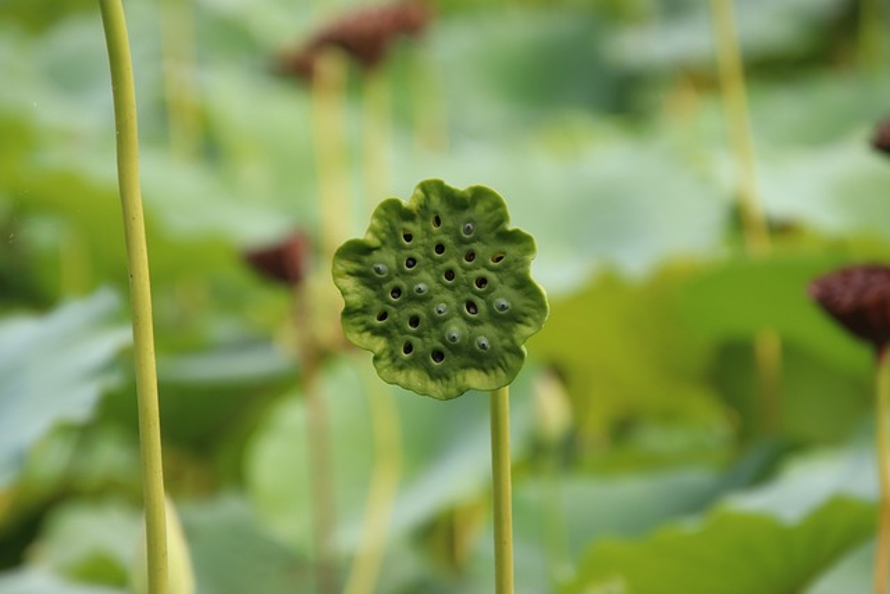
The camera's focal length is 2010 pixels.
Tell me how far into the scene the lotus seed pod @ [441, 291] sits, measured from the camera.
(1) 1.04 m
(2) 2.13 m

1

Tell me how far into the scene the green leaf @ [423, 455] sits, measured from the camera.
(1) 2.09 m
(2) 3.91 m
(3) 7.30 m
(4) 1.12 m

1

Tell me how far into the scene the point at [433, 362] sits, measured from the camera.
(1) 0.67 m
(2) 0.44 m
(3) 1.03 m
(4) 1.58 m

3

Tell me how far into the scene the point at [270, 260] sits, measured from the camera.
(1) 3.35 m
(2) 1.58 m

2

Tell me how far into the scene the point at [848, 164] sits, measured from the camera.
(1) 2.26 m
(2) 4.75 m

1

Tell me how far into the scene the point at [484, 217] sits, measured from the camera.
(1) 1.03 m
(2) 0.69 m

1

Based on this photo, what's the distance between the point at [484, 217] and the green leaf @ [423, 455]?
(1) 2.16 m
(2) 0.27 m
(3) 0.54 m
(4) 1.08 m

4

